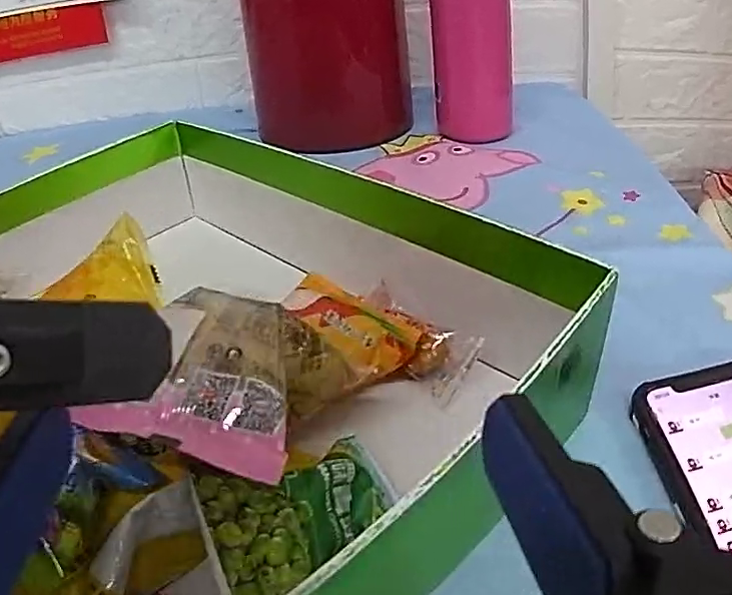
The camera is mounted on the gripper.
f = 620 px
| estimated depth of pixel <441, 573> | 7 in |
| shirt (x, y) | no shirt visible |
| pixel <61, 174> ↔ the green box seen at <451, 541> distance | 11 in |
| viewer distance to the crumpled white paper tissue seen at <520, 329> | crumpled white paper tissue not visible |
